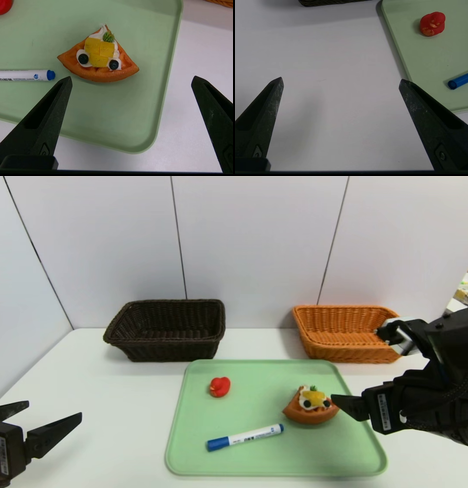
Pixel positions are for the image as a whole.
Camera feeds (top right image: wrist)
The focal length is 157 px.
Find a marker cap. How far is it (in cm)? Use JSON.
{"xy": [461, 81], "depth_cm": 26.2}
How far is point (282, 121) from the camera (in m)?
0.245
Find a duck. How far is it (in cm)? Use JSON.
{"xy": [432, 23], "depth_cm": 28.7}
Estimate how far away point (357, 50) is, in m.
0.298
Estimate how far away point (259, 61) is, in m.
0.284
